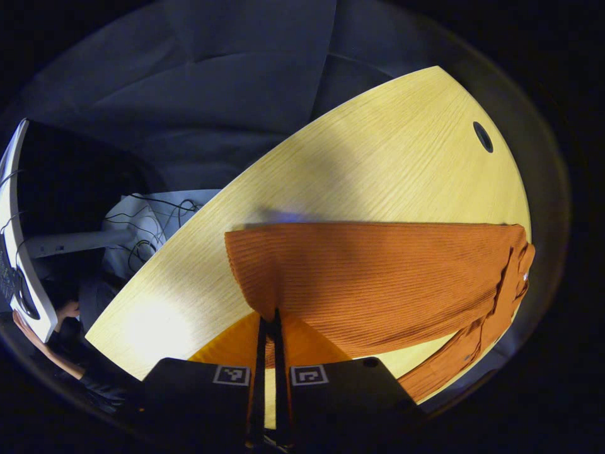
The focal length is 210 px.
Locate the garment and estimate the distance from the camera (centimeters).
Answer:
(377, 284), 14.1 centimeters

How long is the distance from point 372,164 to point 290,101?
431mm

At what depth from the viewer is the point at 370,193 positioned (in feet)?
0.457

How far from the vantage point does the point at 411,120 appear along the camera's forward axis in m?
0.143

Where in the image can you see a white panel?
[8, 221]

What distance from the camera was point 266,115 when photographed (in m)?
0.485

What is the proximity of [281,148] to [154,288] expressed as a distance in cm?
15.6

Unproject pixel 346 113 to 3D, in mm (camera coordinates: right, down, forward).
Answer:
(38, -101, 133)

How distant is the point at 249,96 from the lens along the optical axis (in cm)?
37.7

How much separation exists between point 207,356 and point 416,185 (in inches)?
7.55

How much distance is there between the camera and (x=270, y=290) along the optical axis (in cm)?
12.5

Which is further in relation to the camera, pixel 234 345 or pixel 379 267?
pixel 379 267

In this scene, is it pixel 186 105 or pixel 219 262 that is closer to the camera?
pixel 219 262

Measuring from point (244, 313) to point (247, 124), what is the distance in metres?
0.589

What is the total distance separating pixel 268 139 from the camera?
0.638m

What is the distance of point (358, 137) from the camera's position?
0.136m

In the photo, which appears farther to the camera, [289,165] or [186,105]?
[186,105]

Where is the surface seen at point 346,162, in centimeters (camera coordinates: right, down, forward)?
(3.3, -5.1, 13.5)

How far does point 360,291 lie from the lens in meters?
0.139
